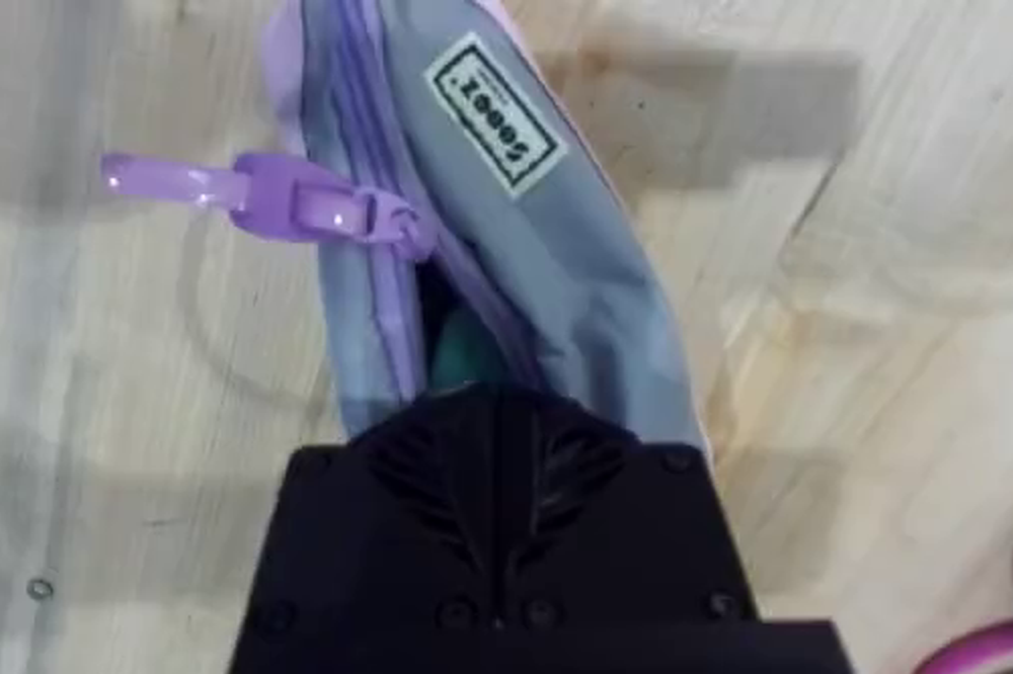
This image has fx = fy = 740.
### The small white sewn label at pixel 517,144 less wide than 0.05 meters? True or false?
True

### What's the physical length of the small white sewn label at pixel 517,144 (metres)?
0.042 meters

